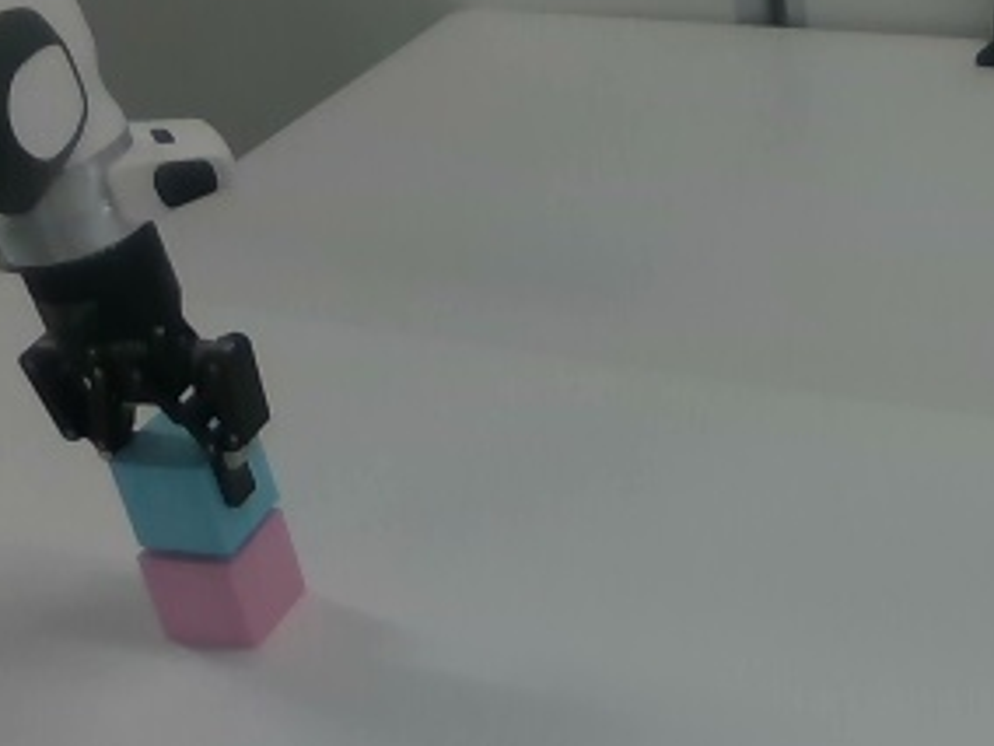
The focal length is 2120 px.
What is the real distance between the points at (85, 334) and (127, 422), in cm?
10.6
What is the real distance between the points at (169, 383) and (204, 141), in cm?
13.6
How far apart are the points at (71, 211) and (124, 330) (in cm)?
7.5
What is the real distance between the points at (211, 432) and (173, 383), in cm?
3.5
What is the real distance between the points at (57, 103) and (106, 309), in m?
0.14
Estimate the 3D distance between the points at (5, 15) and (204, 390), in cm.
25.1
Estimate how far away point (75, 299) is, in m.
1.12
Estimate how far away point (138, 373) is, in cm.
116.0
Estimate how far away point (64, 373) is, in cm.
120.4
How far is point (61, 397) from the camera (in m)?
1.21
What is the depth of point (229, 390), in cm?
115.5
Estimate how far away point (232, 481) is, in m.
1.21
